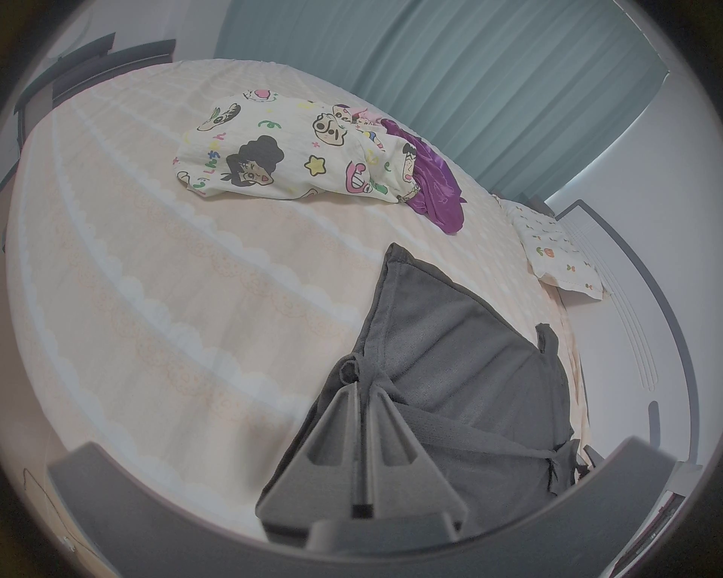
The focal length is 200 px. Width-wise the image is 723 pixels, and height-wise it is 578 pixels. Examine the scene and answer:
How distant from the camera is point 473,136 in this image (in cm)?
101.0

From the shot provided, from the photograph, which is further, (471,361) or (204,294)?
(471,361)

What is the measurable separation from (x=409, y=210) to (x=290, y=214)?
19.4 centimetres

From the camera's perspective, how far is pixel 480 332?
221mm

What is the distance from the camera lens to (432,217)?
30.9cm

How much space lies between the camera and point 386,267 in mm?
198

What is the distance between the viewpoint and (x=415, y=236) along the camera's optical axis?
0.853ft

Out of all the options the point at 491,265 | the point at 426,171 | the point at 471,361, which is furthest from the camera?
the point at 491,265

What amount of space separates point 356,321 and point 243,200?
0.510 feet

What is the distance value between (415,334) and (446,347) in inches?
1.71

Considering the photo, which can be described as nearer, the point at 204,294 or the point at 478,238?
the point at 204,294

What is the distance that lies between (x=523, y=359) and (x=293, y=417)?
1.124 ft

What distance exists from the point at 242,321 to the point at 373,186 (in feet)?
0.73

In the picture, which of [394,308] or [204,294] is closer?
[204,294]

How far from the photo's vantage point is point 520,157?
96.1 cm

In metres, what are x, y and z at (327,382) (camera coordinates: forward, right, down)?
(0.120, -0.022, 0.061)

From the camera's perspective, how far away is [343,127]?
19.0 centimetres

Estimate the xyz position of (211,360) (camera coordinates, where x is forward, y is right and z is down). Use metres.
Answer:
(0.095, -0.089, 0.043)

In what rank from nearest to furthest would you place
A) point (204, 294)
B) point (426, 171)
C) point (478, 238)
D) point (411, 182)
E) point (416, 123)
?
1. point (204, 294)
2. point (411, 182)
3. point (426, 171)
4. point (478, 238)
5. point (416, 123)

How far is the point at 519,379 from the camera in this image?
223mm

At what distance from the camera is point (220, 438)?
77mm

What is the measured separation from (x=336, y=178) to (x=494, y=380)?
29.4 centimetres

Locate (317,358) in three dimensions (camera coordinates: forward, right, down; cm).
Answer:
(12.9, -3.0, 4.8)
